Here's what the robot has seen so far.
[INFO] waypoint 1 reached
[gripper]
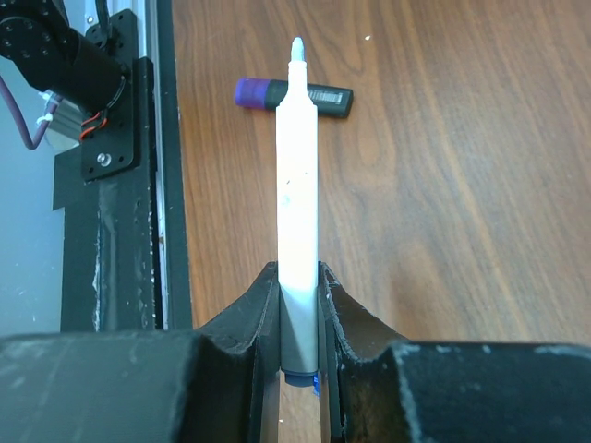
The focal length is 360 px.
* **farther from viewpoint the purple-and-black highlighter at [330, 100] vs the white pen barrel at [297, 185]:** the purple-and-black highlighter
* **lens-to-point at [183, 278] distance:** 12.6 inches
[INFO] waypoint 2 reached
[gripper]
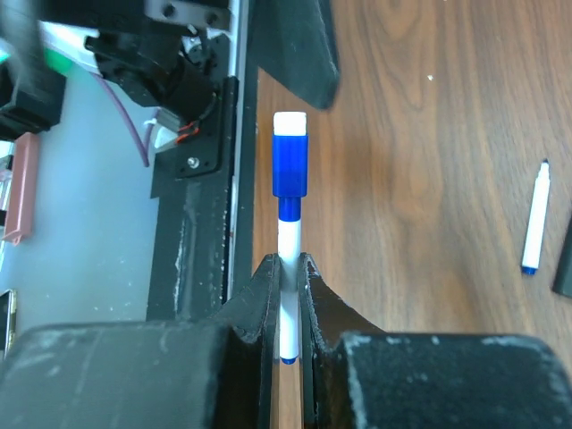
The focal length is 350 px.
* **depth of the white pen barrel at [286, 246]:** 5.3 inches
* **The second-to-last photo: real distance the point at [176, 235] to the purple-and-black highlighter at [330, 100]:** 7.1 inches
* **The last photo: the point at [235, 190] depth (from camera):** 16.2 inches
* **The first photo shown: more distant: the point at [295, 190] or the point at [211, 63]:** the point at [211, 63]
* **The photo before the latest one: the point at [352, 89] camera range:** 11.8 inches
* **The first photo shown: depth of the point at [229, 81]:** 13.7 inches
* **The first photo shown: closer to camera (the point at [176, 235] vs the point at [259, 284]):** the point at [259, 284]
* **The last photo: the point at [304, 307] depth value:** 3.6 inches
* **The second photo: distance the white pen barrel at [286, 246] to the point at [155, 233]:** 14.0 inches
